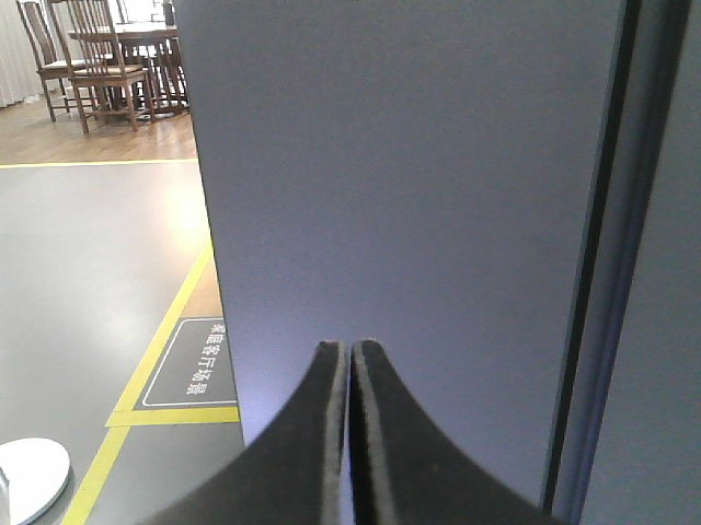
Let me know the depth of point x=670, y=269. (in inches)
21.9 inches
Need depth of point x=73, y=302 from the camera. (in inches)
83.9 inches
Check which of point x=424, y=466 and point x=631, y=160 is farther from the camera.
Point x=631, y=160
How much distance separates the camera from point x=303, y=252 (inches)?
22.1 inches
How far away does point x=376, y=220 sit from the point where this was shot (inches)?
21.5 inches
Depth to point x=594, y=272, please. (in inches)
22.9 inches
